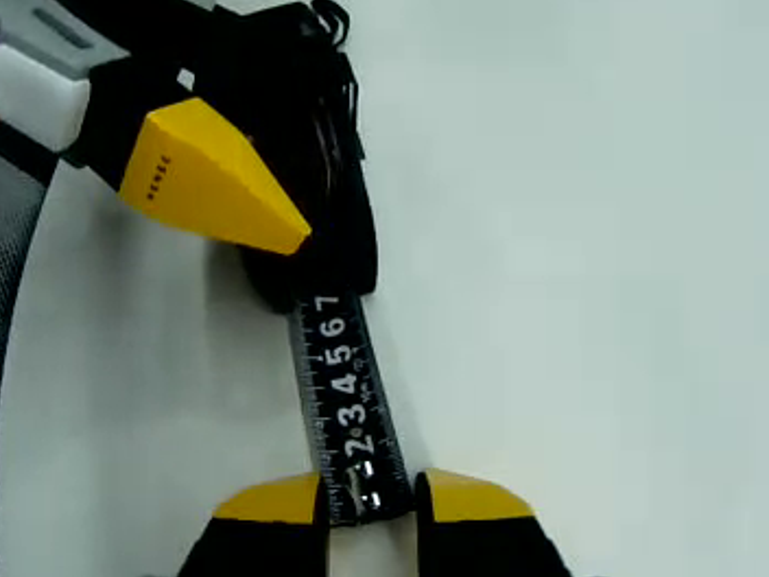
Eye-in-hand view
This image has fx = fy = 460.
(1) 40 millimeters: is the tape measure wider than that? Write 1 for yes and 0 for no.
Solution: 0
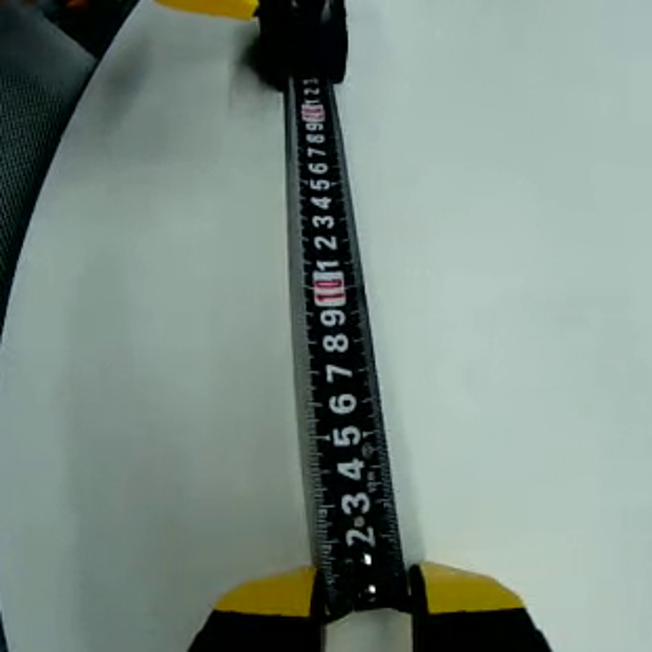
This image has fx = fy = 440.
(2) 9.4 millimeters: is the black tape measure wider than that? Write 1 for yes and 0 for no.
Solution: 1
